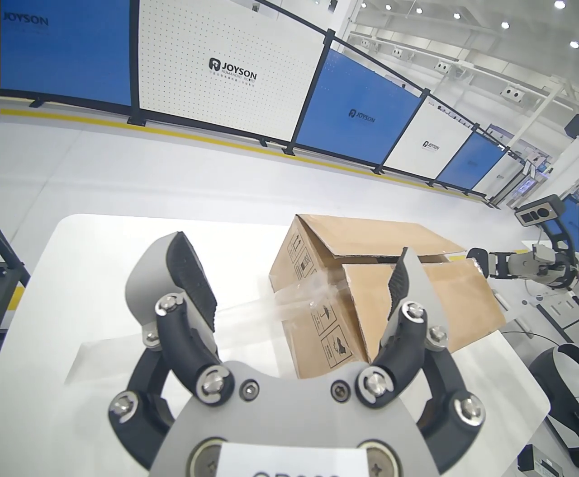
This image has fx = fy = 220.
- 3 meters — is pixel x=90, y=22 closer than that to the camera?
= Yep
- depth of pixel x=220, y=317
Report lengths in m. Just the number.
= 0.35
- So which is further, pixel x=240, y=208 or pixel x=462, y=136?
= pixel x=462, y=136
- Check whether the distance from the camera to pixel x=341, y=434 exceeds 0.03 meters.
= Yep
